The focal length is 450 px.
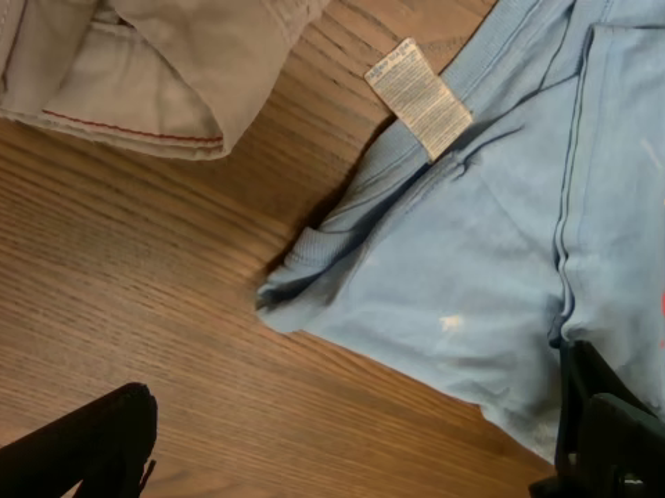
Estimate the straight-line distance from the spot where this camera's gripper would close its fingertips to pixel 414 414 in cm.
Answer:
19.9

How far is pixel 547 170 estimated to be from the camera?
216 millimetres

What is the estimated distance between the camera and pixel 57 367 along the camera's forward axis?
9.14 inches

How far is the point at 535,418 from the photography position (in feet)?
0.946

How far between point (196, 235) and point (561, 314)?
0.206 m

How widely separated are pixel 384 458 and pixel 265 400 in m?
0.092

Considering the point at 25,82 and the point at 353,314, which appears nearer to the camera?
the point at 25,82

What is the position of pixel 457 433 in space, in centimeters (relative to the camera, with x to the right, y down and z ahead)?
(8.2, 12.1, 28.7)

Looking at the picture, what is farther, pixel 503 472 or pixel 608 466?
pixel 503 472

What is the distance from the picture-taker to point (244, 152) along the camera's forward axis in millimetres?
202

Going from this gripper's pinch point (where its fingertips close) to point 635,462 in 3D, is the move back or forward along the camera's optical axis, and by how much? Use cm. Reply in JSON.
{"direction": "back", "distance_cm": 2.2}

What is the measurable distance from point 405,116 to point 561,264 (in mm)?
123

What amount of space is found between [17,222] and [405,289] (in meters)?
0.178

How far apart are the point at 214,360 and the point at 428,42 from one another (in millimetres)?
188

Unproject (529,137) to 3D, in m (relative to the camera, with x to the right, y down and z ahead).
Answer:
(0.095, -0.054, 0.208)

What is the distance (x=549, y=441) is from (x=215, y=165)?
27.9cm

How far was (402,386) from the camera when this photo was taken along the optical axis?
26.6 centimetres

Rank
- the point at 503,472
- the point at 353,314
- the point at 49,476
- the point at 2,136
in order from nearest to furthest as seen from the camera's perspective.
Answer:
the point at 49,476 → the point at 2,136 → the point at 353,314 → the point at 503,472

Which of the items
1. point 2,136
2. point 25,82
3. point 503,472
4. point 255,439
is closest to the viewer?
point 25,82

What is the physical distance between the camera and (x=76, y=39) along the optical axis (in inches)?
5.04

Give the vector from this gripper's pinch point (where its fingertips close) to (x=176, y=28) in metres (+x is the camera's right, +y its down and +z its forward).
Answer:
(-0.051, -0.096, 0.035)

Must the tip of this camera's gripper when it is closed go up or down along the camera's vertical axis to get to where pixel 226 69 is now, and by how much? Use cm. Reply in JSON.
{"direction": "up", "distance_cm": 8.6}

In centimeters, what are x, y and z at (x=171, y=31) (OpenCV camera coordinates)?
(-4.5, -6.1, 12.9)

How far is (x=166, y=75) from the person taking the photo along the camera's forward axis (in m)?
0.143

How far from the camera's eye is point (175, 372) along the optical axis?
242 millimetres

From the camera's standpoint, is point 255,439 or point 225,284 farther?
point 255,439

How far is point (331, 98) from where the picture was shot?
7.73 inches
